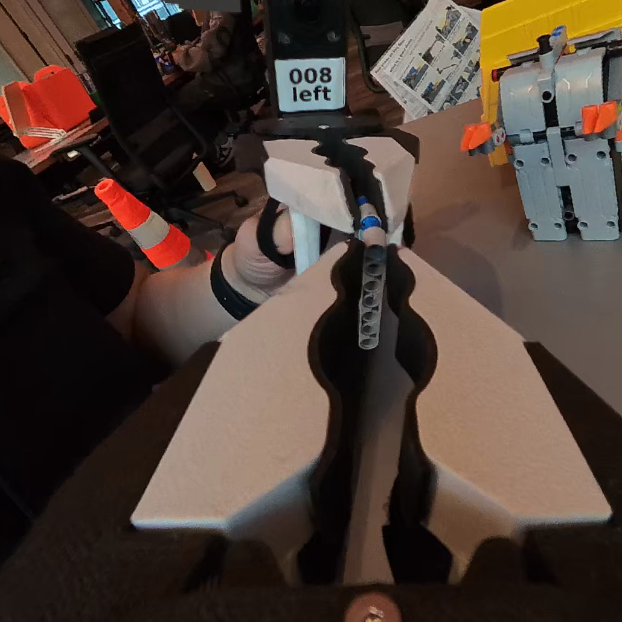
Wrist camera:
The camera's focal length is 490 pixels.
### How far is pixel (6, 370) from where the picture was taken? Use meters. No need to be exact. Digits only.
0.29

### i need the depth for pixel (251, 392)
Use meters. No need to be exact. Digits only.
0.09

### How far is pixel (251, 392) from pixel (496, 526)? Use meters. No need to be exact. Digits only.
0.04

### How far into the scene is pixel (93, 299), counting from the camera? Use meters. No need to be exact. Digits only.
0.43

### From the camera, how far is pixel (496, 526)? Use meters. No need to be exact. Digits only.
0.06

### What distance separates pixel (51, 139) from the camera? Use meters. No need to be exact. Digits only.
2.78

### How far from the camera would you say pixel (76, 161) is? Use meters. No need to be exact. Digits only.
2.68

### How far off is pixel (540, 244) from whoever took this picture? Use meters. No need to be exact. Digits only.
0.31

